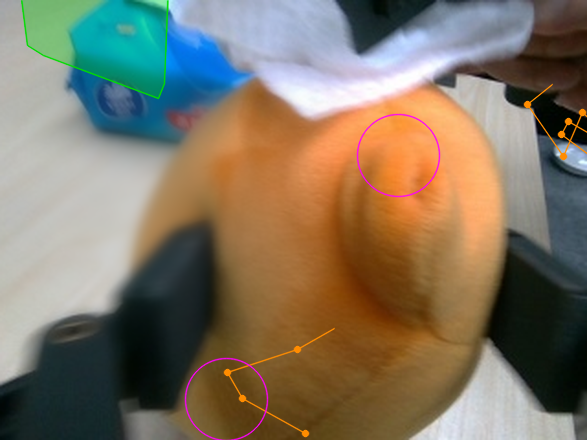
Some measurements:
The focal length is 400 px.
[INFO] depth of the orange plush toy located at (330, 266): 0.08 m
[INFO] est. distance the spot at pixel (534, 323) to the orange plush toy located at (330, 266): 0.04 m
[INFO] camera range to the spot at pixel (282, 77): 0.10 m
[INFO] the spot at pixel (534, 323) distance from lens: 0.07 m
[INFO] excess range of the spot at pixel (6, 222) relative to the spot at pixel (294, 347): 0.15 m
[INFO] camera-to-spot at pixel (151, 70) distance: 0.24 m
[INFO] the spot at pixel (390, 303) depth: 0.07 m
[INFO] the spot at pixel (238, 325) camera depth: 0.08 m
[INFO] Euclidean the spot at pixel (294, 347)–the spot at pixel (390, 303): 0.02 m
